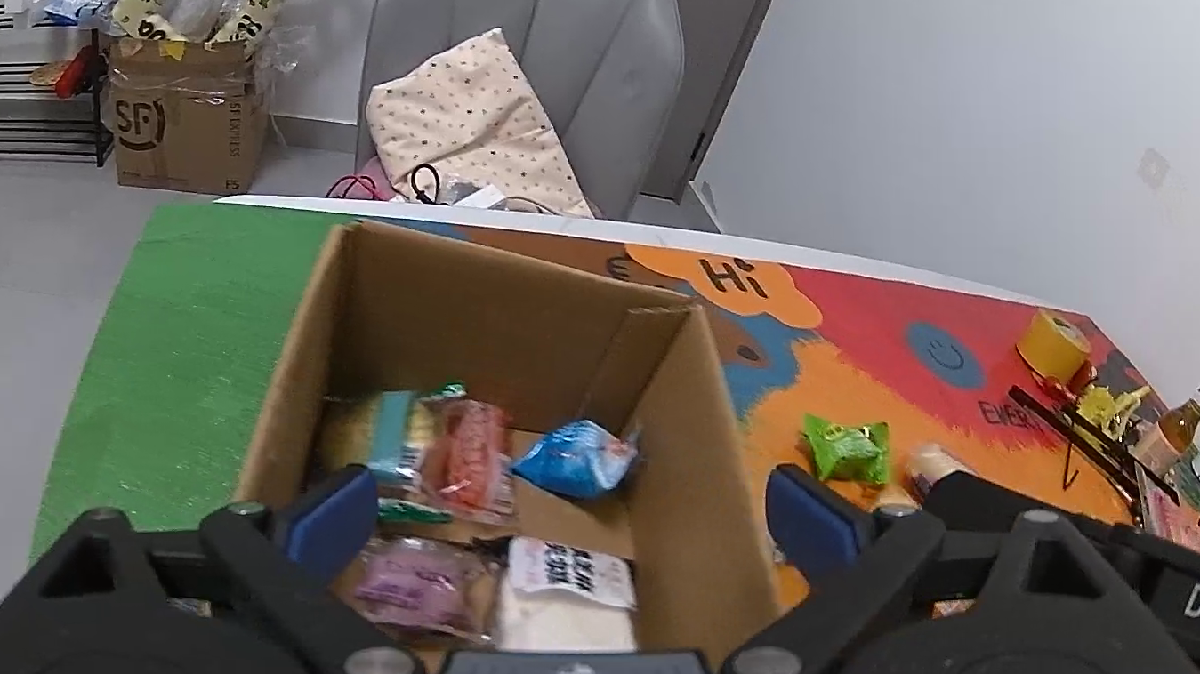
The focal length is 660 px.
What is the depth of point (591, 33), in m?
0.940
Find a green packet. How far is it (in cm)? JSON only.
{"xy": [845, 453], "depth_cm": 35.0}
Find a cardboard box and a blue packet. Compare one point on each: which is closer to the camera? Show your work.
Cardboard box: pixel (188, 120), depth ~ 135.9 cm
Blue packet: pixel (578, 461), depth ~ 27.7 cm
Compare the depths: 27.7 < 135.9
Closer to the camera: blue packet
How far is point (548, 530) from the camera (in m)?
0.277
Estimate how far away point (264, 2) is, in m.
1.228
